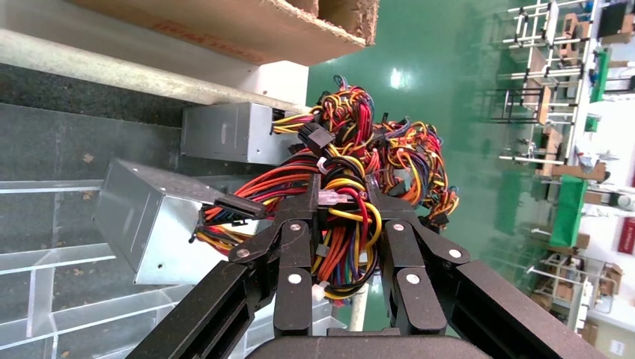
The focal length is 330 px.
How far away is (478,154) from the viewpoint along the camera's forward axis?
2855 mm

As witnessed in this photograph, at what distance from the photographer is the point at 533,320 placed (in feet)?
0.260

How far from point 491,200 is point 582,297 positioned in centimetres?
183.1

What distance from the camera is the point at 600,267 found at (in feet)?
13.394

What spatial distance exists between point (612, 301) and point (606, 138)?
6.744 ft

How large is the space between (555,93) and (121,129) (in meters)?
3.909

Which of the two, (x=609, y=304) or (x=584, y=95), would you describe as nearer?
(x=584, y=95)

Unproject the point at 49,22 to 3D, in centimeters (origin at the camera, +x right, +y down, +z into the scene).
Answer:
(-29.4, -17.6, 35.3)

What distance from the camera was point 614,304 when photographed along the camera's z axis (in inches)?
157.23

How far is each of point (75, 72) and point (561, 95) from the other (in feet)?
13.150

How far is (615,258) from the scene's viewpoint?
4.013 metres

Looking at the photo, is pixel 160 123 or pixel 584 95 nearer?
pixel 160 123

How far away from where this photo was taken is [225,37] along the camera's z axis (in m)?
0.419

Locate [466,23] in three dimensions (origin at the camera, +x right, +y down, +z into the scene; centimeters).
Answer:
(108.9, -118.4, 239.9)

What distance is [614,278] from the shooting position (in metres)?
3.977

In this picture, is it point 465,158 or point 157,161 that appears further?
point 465,158

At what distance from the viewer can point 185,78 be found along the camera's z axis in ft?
1.127

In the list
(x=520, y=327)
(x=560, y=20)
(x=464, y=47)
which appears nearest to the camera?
(x=520, y=327)

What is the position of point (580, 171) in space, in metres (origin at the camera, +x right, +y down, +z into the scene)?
(2.745, -0.122, 3.402)

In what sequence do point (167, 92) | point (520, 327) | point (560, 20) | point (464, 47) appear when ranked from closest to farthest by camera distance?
1. point (520, 327)
2. point (167, 92)
3. point (464, 47)
4. point (560, 20)

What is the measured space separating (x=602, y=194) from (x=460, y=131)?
9.216 ft

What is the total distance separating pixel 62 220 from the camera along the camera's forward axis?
355mm

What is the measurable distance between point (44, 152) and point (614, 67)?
19.034 feet
